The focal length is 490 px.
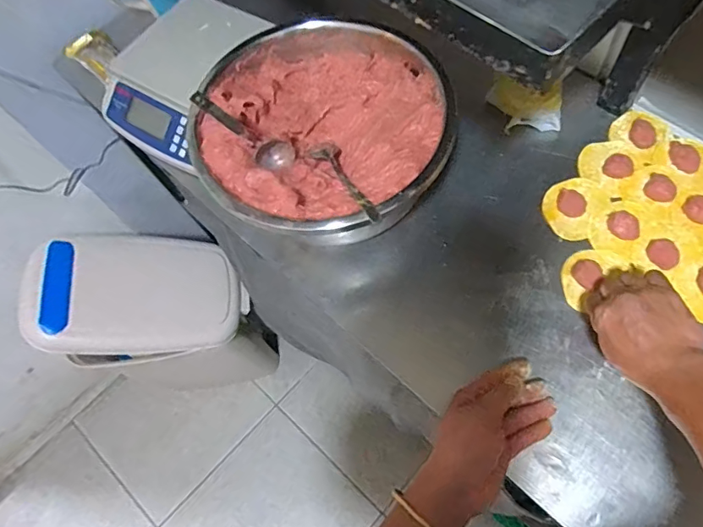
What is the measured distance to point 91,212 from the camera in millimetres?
1030

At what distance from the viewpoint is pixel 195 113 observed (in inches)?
22.01

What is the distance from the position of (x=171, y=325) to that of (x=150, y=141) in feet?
1.125

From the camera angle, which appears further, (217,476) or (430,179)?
(217,476)

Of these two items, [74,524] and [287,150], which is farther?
[74,524]

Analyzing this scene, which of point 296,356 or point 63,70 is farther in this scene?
point 296,356

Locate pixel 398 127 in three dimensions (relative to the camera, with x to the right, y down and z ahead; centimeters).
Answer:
(5.5, -15.5, 55.0)

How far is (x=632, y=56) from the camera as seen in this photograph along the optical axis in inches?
24.69

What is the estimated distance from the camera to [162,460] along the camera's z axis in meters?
1.342

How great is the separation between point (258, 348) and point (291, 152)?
0.991 m

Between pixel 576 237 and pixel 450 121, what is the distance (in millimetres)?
211

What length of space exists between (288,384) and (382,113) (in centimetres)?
95.6

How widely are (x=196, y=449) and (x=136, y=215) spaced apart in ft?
2.102

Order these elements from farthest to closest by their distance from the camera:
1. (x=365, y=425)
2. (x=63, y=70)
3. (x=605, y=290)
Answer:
(x=365, y=425), (x=63, y=70), (x=605, y=290)

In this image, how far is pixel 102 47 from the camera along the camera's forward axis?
77.6cm

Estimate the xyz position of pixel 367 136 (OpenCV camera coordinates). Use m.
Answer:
(0.021, -0.145, 0.558)

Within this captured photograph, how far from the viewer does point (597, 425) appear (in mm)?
481

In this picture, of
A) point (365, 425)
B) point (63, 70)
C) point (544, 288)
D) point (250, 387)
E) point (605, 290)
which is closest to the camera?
point (605, 290)

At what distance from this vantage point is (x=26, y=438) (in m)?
1.320

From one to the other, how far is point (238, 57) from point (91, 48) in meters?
0.321

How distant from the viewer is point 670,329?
0.407m

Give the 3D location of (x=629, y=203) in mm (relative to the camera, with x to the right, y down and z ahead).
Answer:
(349, -75, 572)

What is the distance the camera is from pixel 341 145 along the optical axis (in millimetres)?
586
